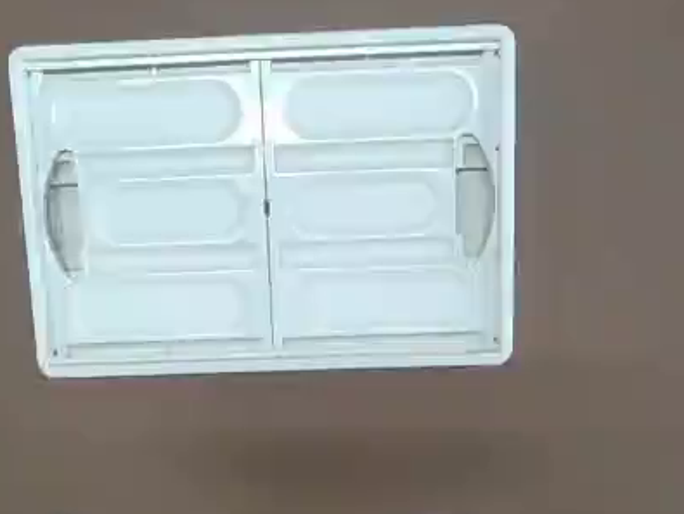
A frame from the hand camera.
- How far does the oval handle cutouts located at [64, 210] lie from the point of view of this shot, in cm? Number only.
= 58.3
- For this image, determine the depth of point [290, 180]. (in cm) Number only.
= 58.0
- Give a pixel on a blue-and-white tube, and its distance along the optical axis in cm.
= not in this picture
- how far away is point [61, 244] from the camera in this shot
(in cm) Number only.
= 58.5
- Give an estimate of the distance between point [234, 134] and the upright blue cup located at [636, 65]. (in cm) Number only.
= not found
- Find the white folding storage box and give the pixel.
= [262, 199]
